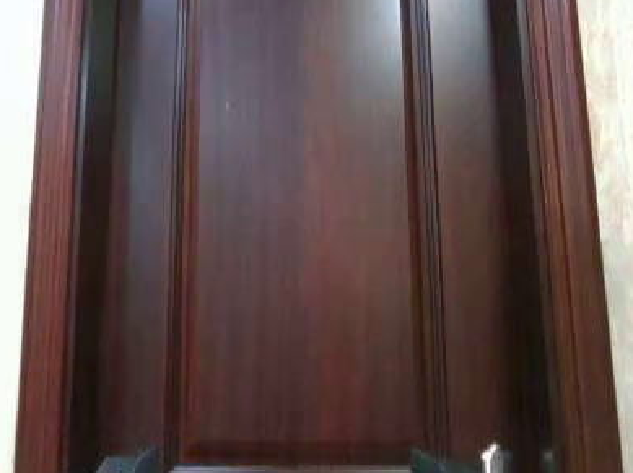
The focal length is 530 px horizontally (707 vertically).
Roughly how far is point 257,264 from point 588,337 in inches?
19.12

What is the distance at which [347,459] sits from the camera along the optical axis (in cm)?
81.3

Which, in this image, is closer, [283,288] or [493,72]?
[283,288]

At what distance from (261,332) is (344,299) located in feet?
0.463

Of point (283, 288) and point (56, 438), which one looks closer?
point (56, 438)

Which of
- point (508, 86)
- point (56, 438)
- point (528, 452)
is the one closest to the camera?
point (56, 438)

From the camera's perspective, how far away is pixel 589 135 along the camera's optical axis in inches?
31.44

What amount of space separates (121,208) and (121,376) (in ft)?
0.717

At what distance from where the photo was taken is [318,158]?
913 mm

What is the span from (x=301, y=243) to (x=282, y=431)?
0.234 metres

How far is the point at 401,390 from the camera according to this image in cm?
83.5

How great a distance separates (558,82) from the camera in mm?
814

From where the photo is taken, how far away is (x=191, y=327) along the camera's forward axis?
852 mm

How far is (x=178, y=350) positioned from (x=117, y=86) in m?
0.378

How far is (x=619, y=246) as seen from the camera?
30.73 inches

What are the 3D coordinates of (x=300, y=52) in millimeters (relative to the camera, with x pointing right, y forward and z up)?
(-33, 952, 243)

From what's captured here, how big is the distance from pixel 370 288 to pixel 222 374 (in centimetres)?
26.3

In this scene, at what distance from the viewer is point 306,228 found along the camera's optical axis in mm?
889

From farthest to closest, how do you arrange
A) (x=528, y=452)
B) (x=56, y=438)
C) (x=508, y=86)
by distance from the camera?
(x=508, y=86) > (x=528, y=452) > (x=56, y=438)

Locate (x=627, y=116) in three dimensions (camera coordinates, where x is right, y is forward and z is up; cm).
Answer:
(44.3, 81.9, 12.8)

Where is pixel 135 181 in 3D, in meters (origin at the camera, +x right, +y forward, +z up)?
(-0.319, 0.902, 0.073)

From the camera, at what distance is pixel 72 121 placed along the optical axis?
0.796 m

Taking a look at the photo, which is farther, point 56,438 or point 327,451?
point 327,451
